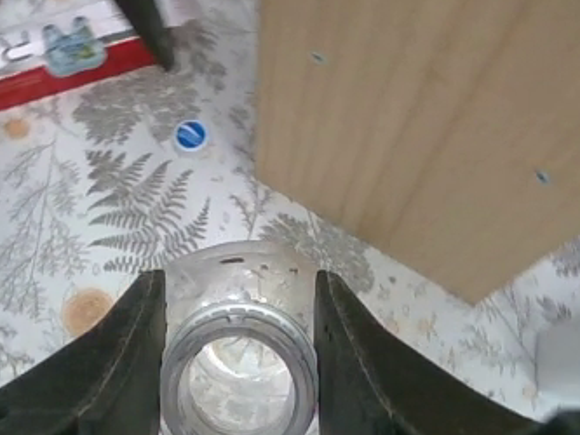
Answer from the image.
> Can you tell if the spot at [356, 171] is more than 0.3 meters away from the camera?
Yes.
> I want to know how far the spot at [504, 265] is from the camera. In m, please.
Depth: 0.447 meters.
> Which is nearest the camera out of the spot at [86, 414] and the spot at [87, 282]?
The spot at [86, 414], I think.
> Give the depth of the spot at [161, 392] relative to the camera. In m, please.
It's roughly 0.132 meters from the lens.
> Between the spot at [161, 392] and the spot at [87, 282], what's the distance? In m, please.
That's roughly 0.411 meters.
